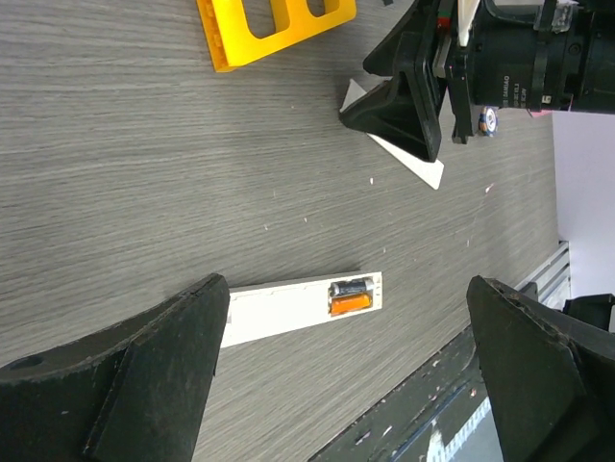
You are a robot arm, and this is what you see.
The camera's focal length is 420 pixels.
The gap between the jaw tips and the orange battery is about 162 mm.
